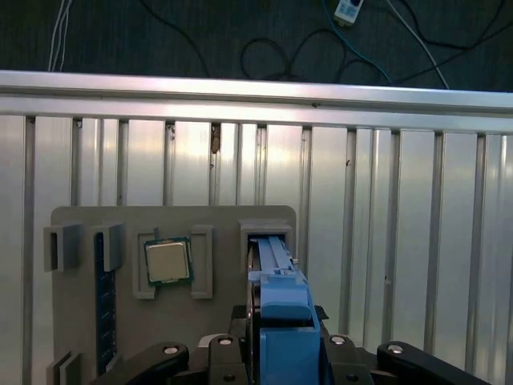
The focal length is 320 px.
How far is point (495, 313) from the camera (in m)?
0.290
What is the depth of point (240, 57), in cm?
111.0
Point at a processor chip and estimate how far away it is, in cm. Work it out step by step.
Location: (168, 261)
Endpoints: (166, 239), (170, 283)
Size in the image = sqrt((170 - 166)**2 + (283 - 239)**2) = 44 px
Real size ~ 3.5 cm
Distance = focal length * real size / size in the image = 320 * 3.5 / 44 = 25.5 cm
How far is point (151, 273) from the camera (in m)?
0.258
